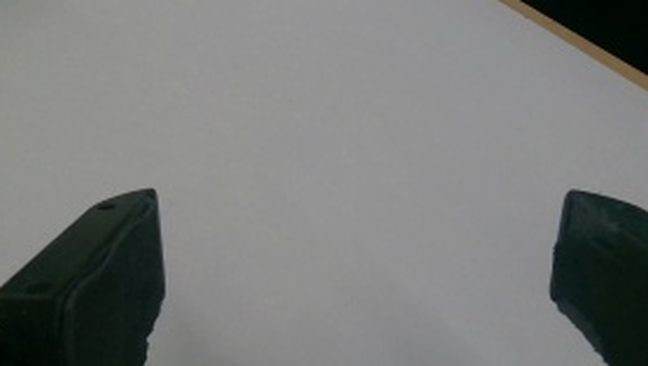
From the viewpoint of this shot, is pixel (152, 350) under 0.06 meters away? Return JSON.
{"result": false}

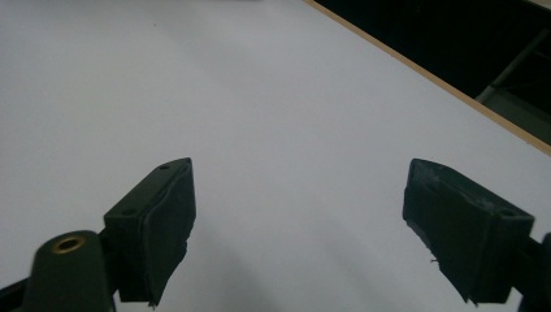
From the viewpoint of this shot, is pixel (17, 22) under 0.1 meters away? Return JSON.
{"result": false}

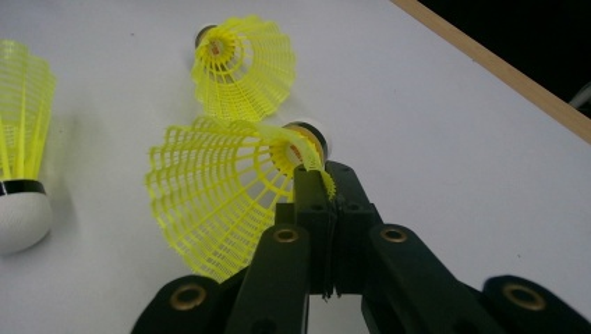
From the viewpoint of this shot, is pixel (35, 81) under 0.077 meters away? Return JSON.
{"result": false}

